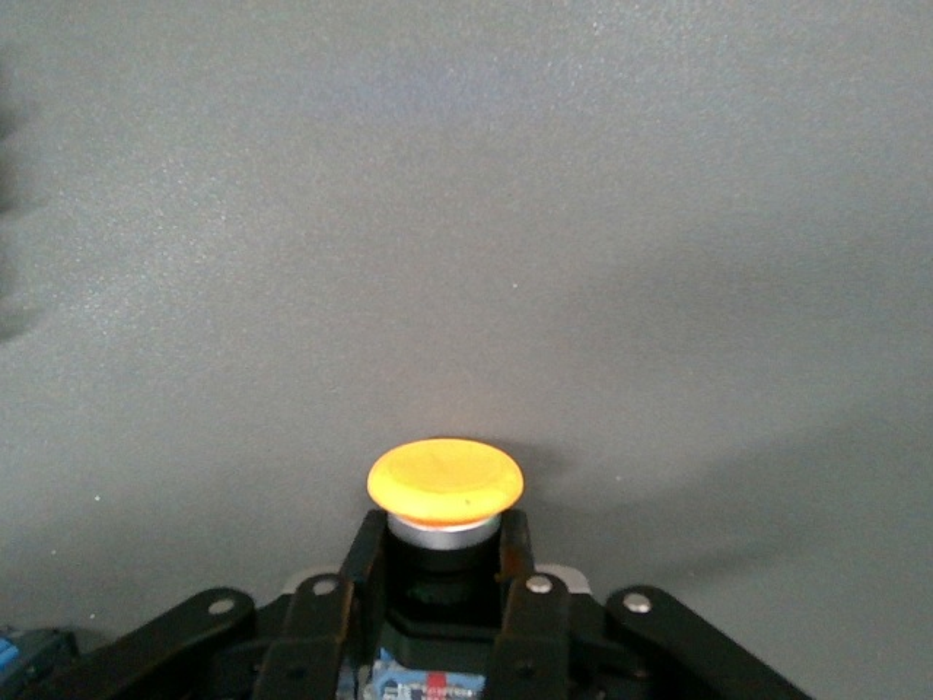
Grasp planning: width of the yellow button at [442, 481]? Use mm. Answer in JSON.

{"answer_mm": 39}

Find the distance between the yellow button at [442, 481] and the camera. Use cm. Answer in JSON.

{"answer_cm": 14.1}

